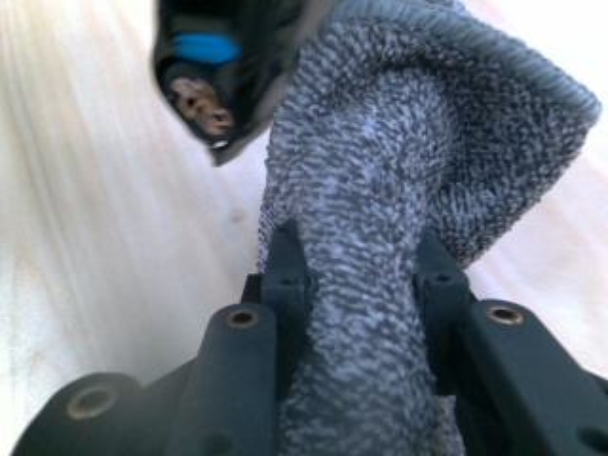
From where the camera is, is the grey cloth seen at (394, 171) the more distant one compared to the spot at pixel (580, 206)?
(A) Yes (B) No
B
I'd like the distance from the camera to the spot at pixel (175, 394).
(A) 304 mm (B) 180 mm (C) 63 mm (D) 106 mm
C
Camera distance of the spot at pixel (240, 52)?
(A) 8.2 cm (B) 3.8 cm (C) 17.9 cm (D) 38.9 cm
A
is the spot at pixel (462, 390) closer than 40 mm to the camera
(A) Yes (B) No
B
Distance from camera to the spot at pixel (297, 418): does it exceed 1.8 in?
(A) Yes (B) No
A
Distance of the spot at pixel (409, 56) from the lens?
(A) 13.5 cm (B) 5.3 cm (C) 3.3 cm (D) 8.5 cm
D
